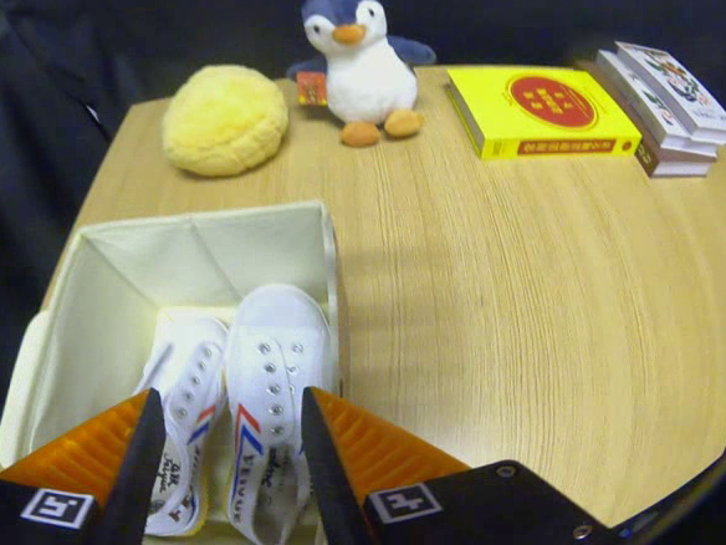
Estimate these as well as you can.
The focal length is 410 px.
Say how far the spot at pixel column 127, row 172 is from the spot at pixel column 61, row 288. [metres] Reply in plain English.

Estimated: 0.373 m.

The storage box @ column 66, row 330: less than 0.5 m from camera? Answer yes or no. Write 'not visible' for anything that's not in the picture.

yes

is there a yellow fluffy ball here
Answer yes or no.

yes

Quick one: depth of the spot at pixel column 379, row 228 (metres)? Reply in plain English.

Looks like 0.448 m.

